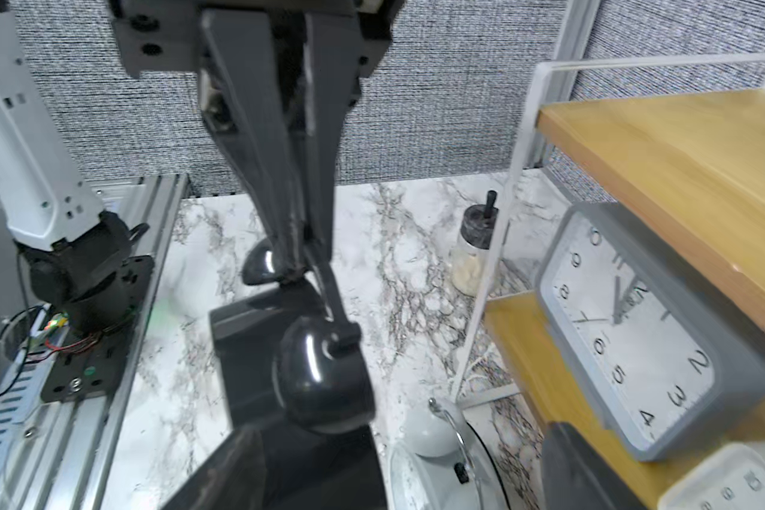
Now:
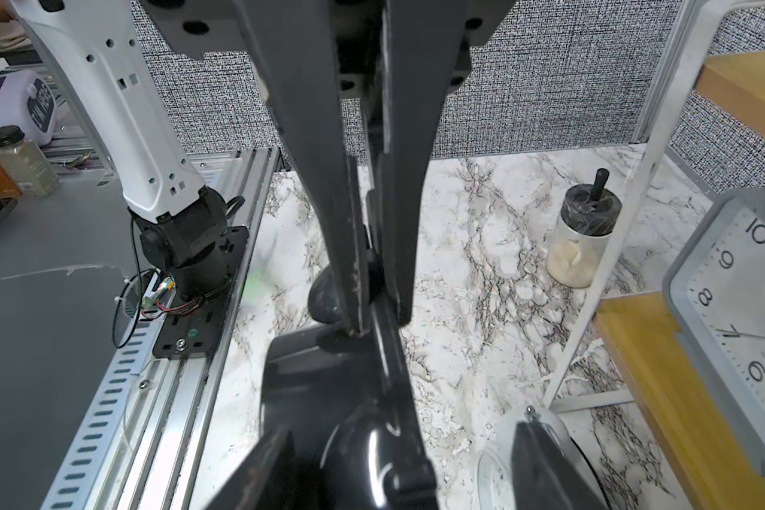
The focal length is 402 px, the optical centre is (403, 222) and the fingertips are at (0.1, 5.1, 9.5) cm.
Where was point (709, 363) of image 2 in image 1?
[568, 345]
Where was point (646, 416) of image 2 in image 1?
[526, 398]
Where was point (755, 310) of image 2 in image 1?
[595, 298]
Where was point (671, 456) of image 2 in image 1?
[542, 423]
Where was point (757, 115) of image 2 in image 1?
[574, 150]
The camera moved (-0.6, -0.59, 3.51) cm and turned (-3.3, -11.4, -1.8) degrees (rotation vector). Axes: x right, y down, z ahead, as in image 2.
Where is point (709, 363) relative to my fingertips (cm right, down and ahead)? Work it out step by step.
Match in image 1: (568, 345)
Lens distortion: small
Corrected for the turn = (568, 345) rotated by (3.3, 11.4, 1.8) degrees = (663, 339)
Parallax in x = 663 - 709 = -46 px
Pixels from centre = 663 - 403 = 260 px
Depth = (focal length · move right - pixels from centre · move ahead) / parallax = (402 · (-0.6) - 260 · 3.51) / (-46) = (-241.2 - 912.6) / (-46) = -1153.8 / (-46) = 25.1 cm
Right of the camera ≈ 19.2 cm
Down from the camera ≈ 8.2 cm
Offset = (right, down, depth) - fingertips = (19.2, 8.2, 25.1) - (0.1, 5.1, 9.5) = (19.1, 3.1, 15.6) cm
Between the fingers? no
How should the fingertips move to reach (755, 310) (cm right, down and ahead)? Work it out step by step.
Match in image 1: (595, 298)
Lens distortion: small
Corrected for the turn = (595, 298) rotated by (3.3, 11.4, 1.8) degrees = (700, 290)
Parallax in x = 700 - 755 = -55 px
Pixels from centre = 700 - 403 = 297 px
Depth = (focal length · move right - pixels from centre · move ahead) / parallax = (402 · (-0.6) - 297 · 3.51) / (-55) = (-241.2 - 1042.47) / (-55) = -1283.67 / (-55) = 23.3 cm
Right of the camera ≈ 20.5 cm
Down from the camera ≈ 4.8 cm
Offset = (right, down, depth) - fingertips = (20.5, 4.8, 23.3) - (0.1, 5.1, 9.5) = (20.4, -0.3, 13.8) cm
Between the fingers? no
